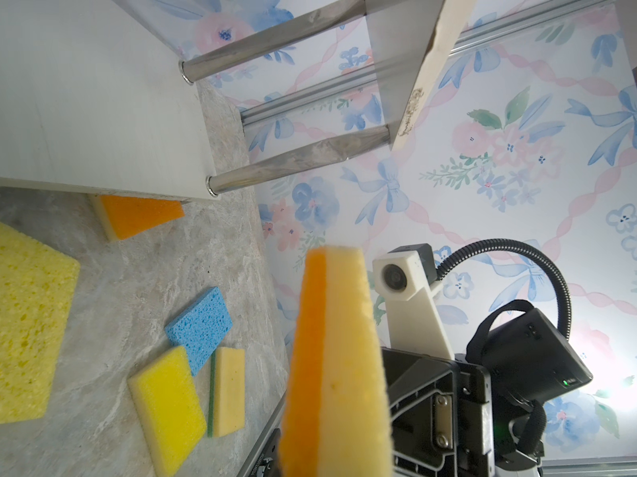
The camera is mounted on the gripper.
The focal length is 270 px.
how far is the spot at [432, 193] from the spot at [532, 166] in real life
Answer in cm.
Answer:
Approx. 23.4 cm
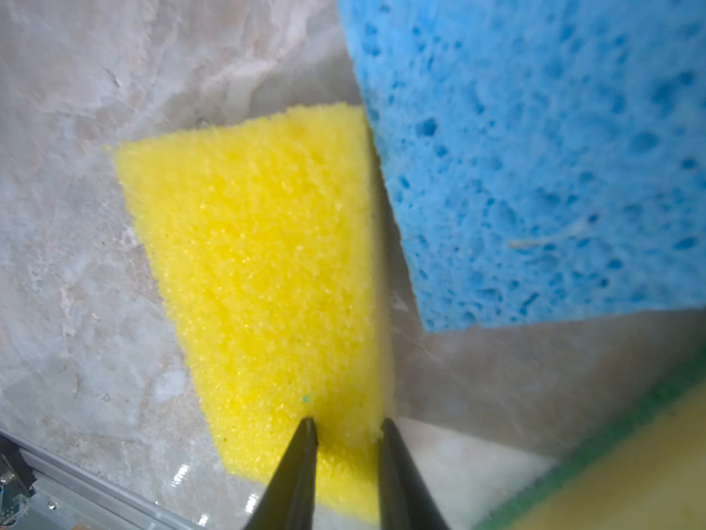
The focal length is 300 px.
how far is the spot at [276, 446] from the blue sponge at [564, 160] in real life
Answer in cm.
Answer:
Approx. 10.6 cm
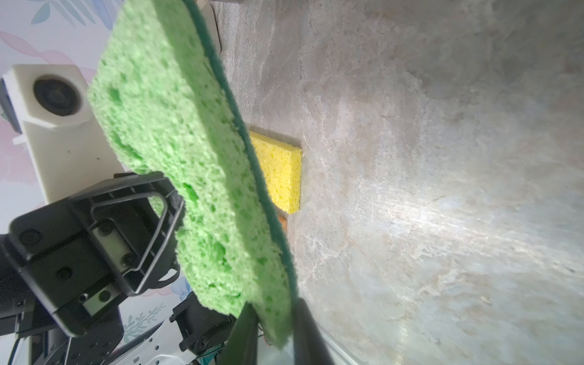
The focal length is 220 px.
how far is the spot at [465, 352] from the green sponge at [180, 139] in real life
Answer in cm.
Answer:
Approx. 24.0 cm
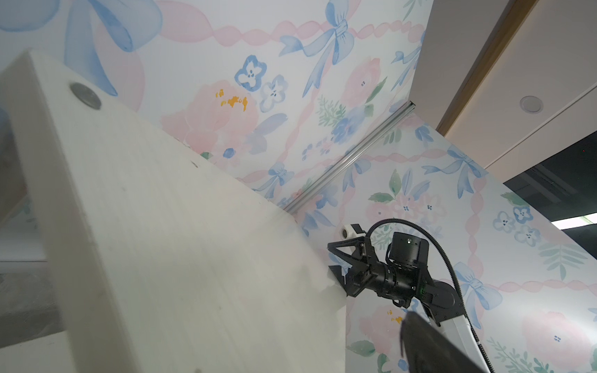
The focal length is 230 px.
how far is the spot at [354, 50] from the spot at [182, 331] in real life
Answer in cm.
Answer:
Approx. 59.0 cm
